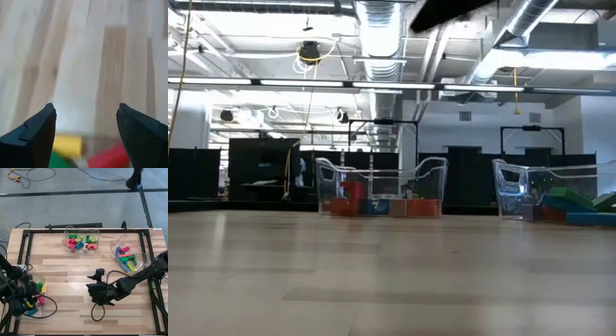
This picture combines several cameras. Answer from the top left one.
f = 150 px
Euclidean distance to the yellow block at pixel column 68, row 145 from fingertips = 0.154 m
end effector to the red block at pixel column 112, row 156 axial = 0.082 m
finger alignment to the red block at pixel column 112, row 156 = right: 0.052 m, down: 0.125 m
